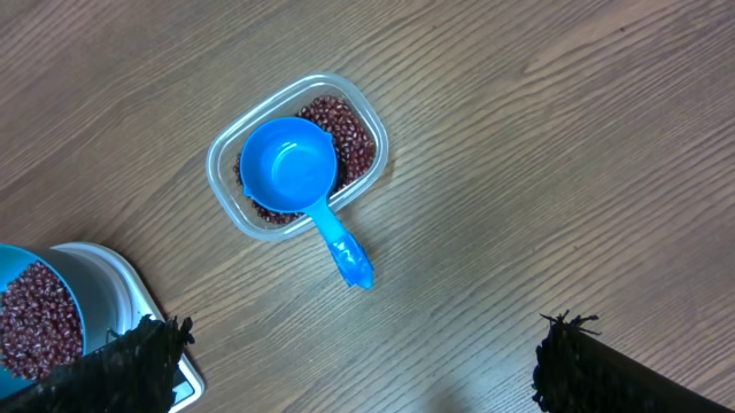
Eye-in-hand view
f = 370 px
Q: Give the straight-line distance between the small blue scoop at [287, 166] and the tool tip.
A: about 29.9 cm
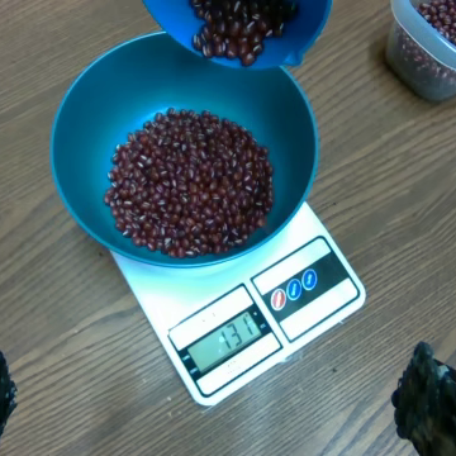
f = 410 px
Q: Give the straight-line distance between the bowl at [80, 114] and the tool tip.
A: about 23.6 cm
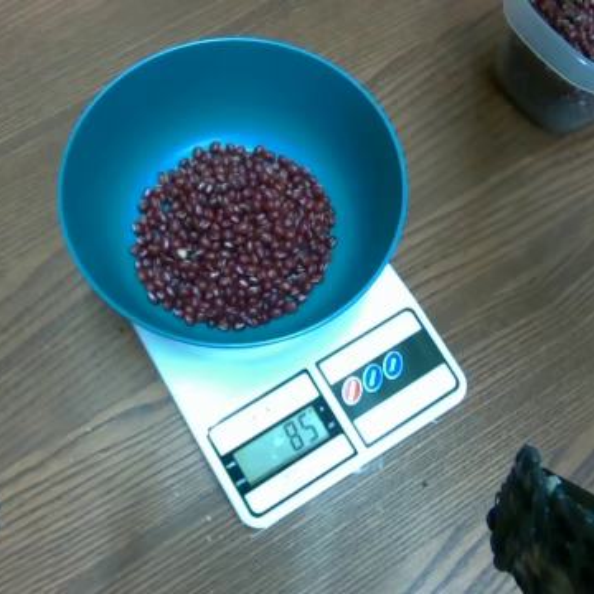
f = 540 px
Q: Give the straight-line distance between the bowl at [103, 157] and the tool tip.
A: about 23.5 cm
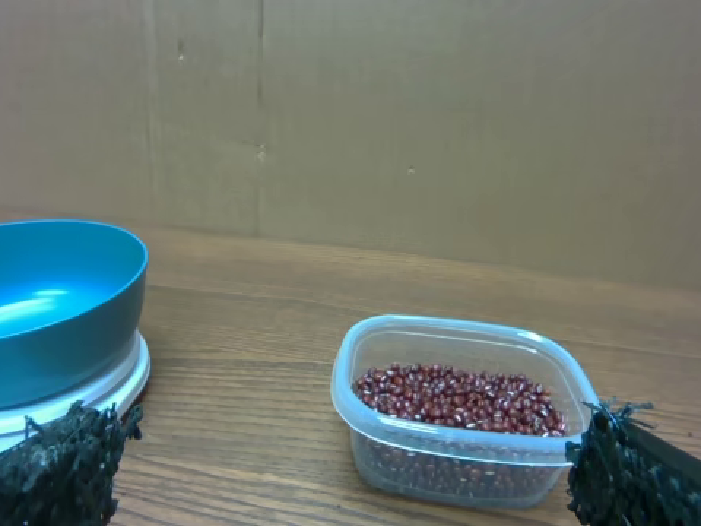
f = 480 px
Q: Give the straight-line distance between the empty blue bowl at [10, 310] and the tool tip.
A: about 38.3 cm
